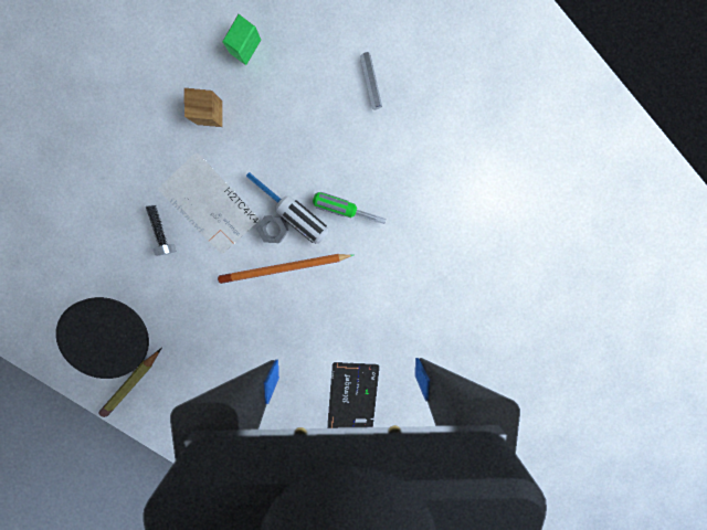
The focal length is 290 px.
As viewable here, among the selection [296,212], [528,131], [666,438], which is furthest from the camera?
[666,438]

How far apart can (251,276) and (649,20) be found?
1650mm

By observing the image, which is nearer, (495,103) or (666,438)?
(495,103)

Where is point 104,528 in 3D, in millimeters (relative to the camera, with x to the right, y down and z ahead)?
(-375, 397, 437)

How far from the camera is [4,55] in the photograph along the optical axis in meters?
0.256

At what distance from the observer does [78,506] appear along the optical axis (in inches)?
17.19

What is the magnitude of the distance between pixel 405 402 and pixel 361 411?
0.053 m

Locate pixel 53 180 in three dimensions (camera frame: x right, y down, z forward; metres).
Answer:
(-0.286, -0.081, 0.276)

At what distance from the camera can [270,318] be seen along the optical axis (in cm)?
31.3

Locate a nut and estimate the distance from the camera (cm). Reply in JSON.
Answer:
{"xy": [264, 232], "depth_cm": 28.6}

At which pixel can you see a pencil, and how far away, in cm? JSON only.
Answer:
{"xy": [282, 267], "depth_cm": 29.5}

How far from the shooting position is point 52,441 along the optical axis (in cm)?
47.5

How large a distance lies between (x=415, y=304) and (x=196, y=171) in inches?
10.32

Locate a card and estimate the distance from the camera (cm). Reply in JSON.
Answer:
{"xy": [352, 395], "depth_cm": 33.4}

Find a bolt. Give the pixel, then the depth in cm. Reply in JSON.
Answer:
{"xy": [159, 232], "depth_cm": 27.9}

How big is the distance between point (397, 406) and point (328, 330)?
0.125 metres

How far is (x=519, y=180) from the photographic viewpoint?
30.3 centimetres

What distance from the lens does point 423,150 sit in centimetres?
29.2

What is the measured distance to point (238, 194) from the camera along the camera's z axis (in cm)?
28.8

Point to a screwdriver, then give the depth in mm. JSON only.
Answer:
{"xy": [341, 207], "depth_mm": 281}

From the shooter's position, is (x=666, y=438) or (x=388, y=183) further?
(x=666, y=438)

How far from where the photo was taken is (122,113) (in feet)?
0.885
